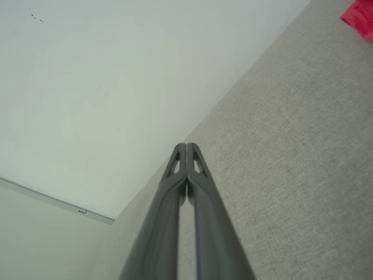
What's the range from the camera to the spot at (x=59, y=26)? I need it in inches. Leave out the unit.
20.4
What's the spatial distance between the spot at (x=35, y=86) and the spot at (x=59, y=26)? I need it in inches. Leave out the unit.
8.9
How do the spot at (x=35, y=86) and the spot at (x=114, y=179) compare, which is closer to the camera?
spot at (x=35, y=86)
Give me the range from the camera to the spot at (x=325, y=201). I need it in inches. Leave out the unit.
6.3
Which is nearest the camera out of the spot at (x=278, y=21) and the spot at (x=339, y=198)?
spot at (x=339, y=198)
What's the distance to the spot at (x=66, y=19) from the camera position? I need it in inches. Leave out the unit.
20.0
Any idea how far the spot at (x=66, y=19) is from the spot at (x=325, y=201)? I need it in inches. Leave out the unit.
27.0
